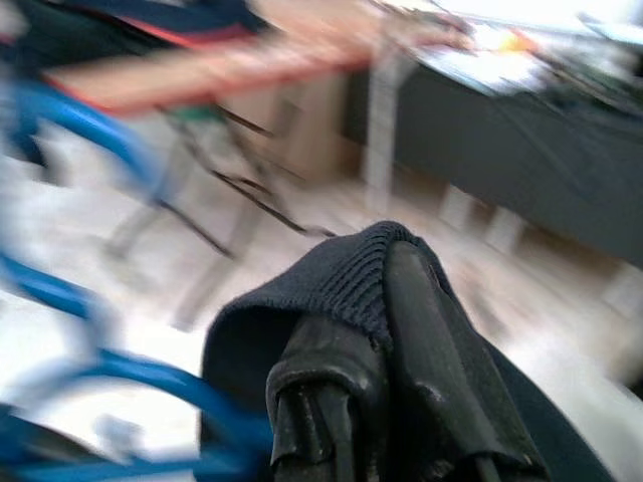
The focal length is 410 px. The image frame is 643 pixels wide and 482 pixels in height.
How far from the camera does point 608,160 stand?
3.339 feet

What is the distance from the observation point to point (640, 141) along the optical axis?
0.963 m

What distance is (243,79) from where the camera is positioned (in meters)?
0.633

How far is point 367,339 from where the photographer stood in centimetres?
6.2

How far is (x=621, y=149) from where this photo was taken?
990 mm

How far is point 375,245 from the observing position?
0.258 feet

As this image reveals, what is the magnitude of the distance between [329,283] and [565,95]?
1.287 m

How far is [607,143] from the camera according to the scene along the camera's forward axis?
3.300ft

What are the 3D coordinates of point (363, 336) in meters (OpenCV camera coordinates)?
(0.006, 0.015, 0.062)

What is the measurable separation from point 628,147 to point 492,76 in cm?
40.9

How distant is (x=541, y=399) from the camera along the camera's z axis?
123 millimetres

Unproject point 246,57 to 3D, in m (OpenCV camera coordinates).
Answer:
(-0.125, -0.296, 0.670)

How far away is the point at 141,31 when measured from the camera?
65.4 centimetres

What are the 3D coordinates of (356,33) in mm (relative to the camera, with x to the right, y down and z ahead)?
(75, -448, 895)
